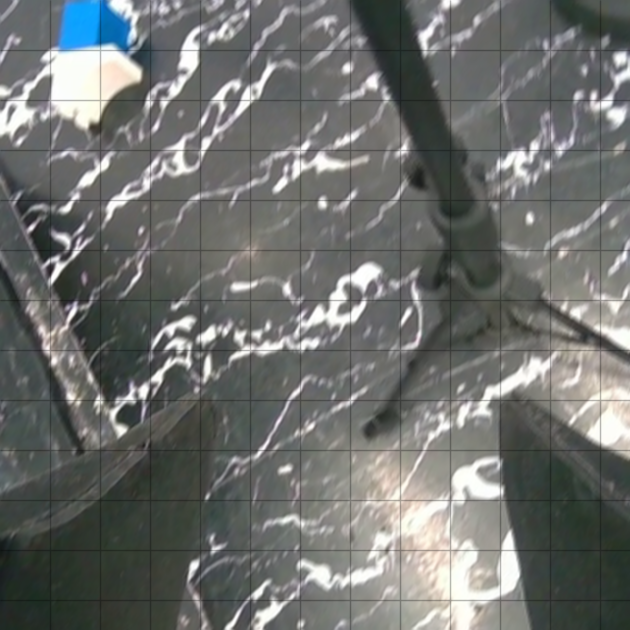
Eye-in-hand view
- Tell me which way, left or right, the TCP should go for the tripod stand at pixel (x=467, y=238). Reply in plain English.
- Going by the photo, right.
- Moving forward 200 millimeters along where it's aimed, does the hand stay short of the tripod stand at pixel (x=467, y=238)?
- Nope.
